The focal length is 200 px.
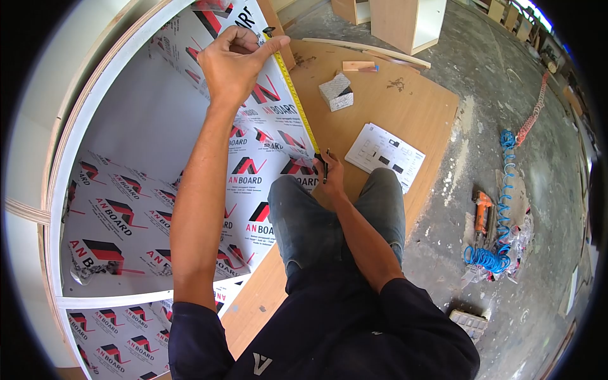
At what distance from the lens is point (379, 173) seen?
24.24 inches

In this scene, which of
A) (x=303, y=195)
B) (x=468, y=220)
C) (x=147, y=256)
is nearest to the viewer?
(x=147, y=256)

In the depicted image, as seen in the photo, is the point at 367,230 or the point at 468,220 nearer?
the point at 367,230

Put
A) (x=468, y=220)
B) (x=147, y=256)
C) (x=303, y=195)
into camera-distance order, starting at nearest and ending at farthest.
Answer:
1. (x=147, y=256)
2. (x=303, y=195)
3. (x=468, y=220)

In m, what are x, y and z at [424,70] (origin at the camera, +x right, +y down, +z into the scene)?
(0.752, -0.828, 0.864)

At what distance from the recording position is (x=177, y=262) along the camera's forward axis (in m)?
0.218

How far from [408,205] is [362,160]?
0.884 feet

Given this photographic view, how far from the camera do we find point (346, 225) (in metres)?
0.468

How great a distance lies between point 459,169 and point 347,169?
0.581m

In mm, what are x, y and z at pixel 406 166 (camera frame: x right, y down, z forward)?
(430, -147, 746)

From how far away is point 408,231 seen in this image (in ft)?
2.309

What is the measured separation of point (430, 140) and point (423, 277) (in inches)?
24.10

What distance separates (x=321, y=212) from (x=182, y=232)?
15.62 inches

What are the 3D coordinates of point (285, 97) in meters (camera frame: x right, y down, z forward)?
(-0.039, -0.205, 0.350)

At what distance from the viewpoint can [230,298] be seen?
28.82 inches

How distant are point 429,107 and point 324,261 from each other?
2.999 ft

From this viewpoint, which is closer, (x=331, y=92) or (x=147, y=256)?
(x=147, y=256)

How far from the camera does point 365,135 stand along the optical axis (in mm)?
813

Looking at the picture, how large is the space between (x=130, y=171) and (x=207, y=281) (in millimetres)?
773

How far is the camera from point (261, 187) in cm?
80.0

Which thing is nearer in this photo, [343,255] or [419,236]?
[343,255]

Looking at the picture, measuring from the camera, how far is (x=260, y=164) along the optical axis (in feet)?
2.701

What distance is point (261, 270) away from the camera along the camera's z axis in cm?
81.2
